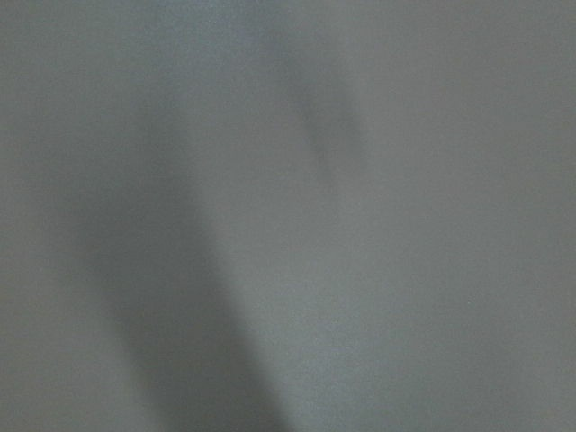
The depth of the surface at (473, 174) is 323 millimetres.
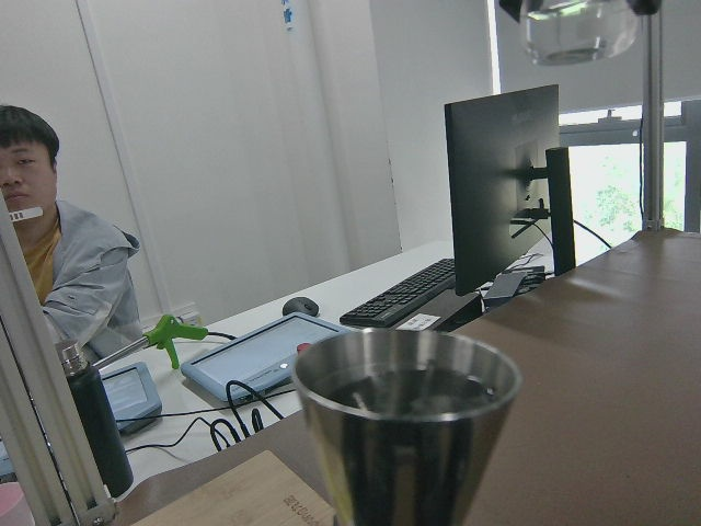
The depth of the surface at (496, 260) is 925 millimetres.
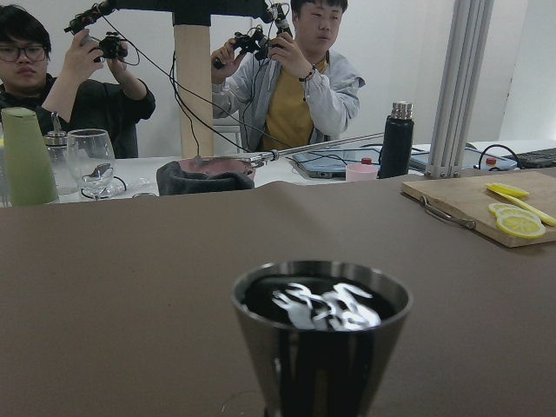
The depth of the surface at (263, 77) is 1556 millimetres.
